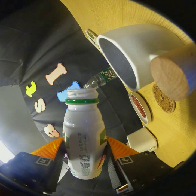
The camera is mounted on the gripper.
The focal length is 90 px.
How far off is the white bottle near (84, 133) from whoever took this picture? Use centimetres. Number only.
8.7

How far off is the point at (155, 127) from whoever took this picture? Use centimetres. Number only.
33.7

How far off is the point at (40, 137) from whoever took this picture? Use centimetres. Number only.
106.0

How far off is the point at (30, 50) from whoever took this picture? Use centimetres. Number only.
74.7

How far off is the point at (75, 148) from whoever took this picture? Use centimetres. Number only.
8.7

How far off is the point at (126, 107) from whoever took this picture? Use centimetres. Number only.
71.0

